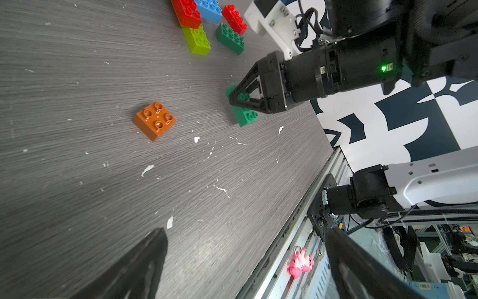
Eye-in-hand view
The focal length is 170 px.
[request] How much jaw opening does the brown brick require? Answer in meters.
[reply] Approximately 0.036 m.
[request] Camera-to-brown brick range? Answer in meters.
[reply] The depth is 0.191 m.
